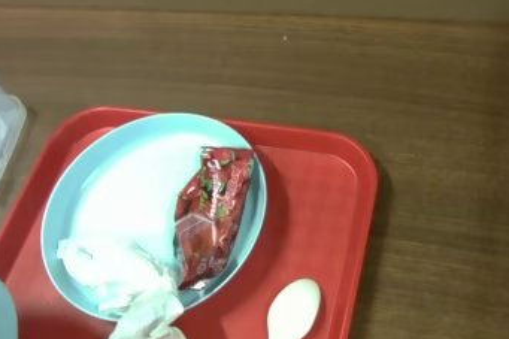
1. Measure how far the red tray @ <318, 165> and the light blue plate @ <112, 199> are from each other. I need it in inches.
7.0 inches.
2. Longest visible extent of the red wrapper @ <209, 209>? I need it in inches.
4.5 inches.
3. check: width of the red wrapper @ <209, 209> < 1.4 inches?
No.
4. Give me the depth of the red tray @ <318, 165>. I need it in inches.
15.9 inches.
